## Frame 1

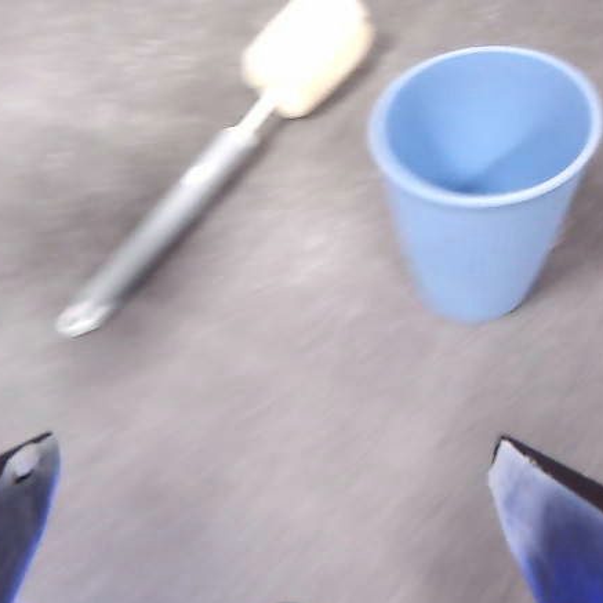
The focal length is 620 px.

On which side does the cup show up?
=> right
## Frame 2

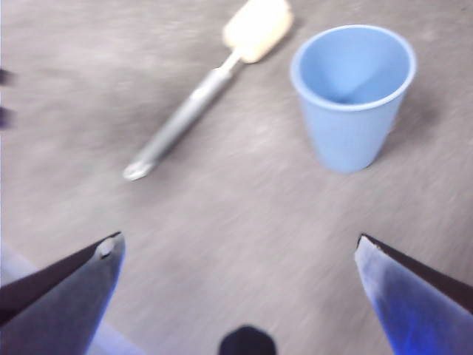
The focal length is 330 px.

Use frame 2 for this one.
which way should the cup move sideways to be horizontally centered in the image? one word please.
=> left
